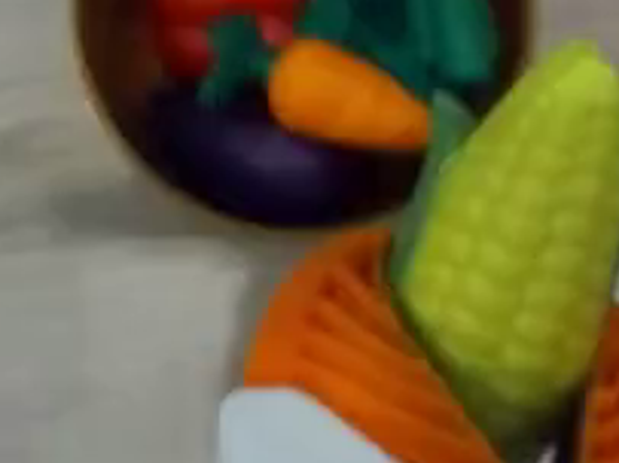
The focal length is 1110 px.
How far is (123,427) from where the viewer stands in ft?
1.39

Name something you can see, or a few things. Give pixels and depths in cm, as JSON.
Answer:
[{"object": "bucket", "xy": [99, 22], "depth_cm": 38.8}, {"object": "vegetable", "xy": [532, 205], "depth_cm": 17.3}]

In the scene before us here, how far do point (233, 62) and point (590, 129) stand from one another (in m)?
0.23

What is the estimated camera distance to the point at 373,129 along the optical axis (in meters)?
0.38

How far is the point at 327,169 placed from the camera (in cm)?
38.6

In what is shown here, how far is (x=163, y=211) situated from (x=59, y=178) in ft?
0.14

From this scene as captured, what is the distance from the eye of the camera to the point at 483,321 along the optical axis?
17.3cm

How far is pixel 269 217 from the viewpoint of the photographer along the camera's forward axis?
1.263ft

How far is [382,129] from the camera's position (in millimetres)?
377

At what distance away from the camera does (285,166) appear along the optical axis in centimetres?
38.3

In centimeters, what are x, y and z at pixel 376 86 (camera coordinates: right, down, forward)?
(2.1, -4.8, 37.7)

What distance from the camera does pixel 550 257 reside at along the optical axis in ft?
0.57

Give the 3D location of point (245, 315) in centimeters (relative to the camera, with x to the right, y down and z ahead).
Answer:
(-2.6, 3.3, 43.6)
